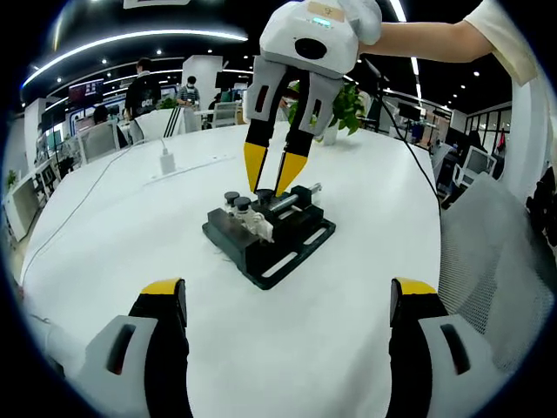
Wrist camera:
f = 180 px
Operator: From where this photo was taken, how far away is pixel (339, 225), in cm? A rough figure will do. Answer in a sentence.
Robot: The camera is 29 cm from pixel (339, 225).
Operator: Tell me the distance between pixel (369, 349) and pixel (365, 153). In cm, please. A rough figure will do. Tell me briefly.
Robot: Somewhere around 81 cm.
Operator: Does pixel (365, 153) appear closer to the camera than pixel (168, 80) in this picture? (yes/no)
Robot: yes
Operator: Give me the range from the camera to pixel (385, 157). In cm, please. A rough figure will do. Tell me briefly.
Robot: Roughly 78 cm.
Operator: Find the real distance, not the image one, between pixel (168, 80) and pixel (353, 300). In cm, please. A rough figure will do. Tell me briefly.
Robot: Estimated: 637 cm.
